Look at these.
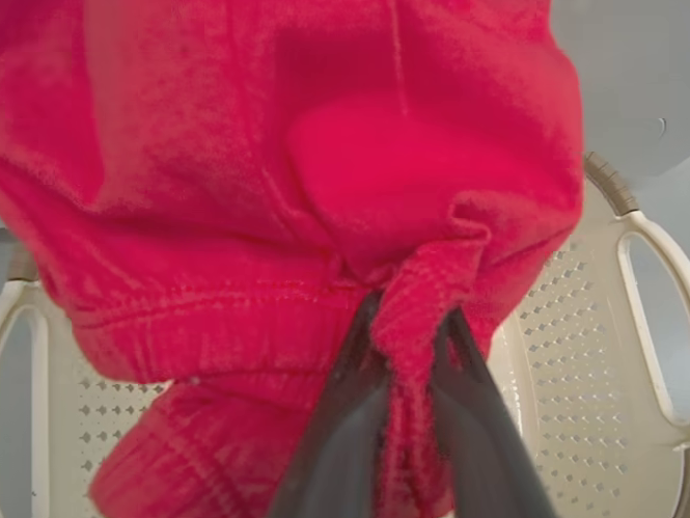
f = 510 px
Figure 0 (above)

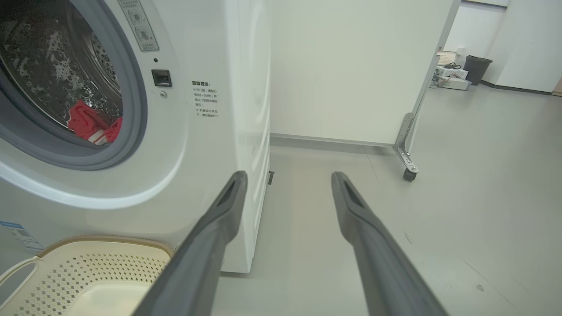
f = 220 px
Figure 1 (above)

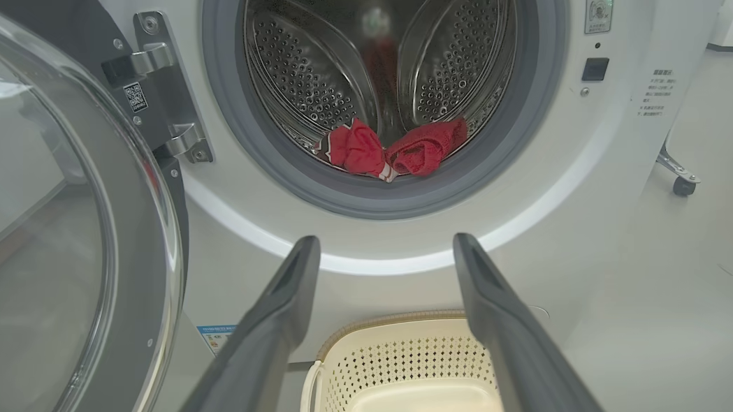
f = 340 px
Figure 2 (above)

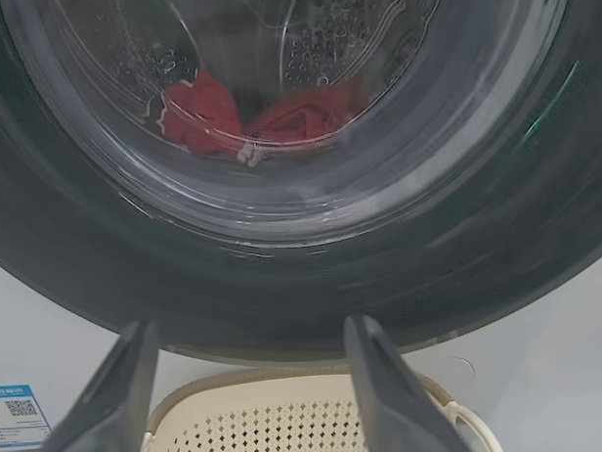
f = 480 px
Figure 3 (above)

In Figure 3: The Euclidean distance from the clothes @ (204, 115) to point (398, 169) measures 15 centimetres.
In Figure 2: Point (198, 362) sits 55 centimetres from the camera.
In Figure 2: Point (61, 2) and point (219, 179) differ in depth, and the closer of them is point (61, 2).
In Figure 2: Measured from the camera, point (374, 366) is 48 centimetres away.
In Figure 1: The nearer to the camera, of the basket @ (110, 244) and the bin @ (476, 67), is the basket.
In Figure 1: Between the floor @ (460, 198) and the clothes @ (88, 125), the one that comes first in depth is the clothes.
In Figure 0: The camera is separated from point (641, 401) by 21 centimetres.
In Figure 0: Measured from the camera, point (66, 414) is 24 centimetres away.
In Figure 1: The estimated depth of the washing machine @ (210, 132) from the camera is 28 centimetres.
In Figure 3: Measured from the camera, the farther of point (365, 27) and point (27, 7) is point (365, 27).
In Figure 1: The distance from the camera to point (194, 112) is 26 centimetres.
